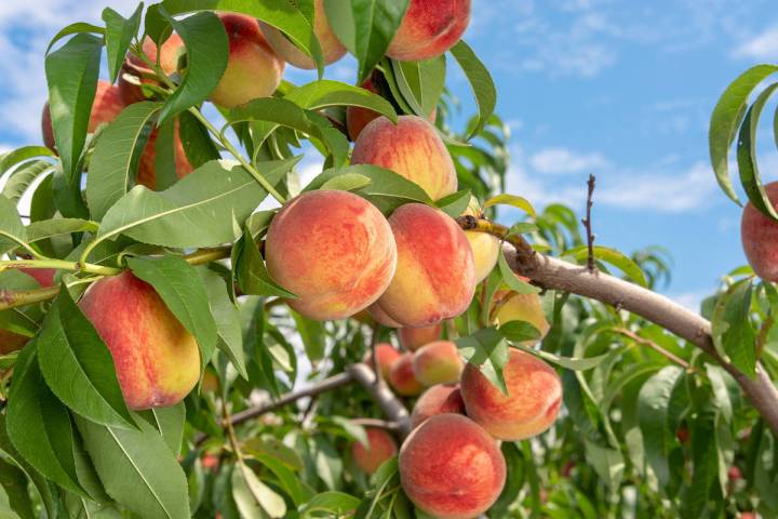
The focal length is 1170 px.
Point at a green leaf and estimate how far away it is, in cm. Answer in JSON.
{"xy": [192, 208], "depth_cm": 63.6}
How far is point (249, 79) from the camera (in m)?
0.765
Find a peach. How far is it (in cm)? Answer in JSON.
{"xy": [143, 342], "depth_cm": 61.6}
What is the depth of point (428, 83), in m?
0.790
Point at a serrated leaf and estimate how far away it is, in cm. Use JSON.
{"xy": [72, 96], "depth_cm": 63.1}
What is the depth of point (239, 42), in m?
0.760
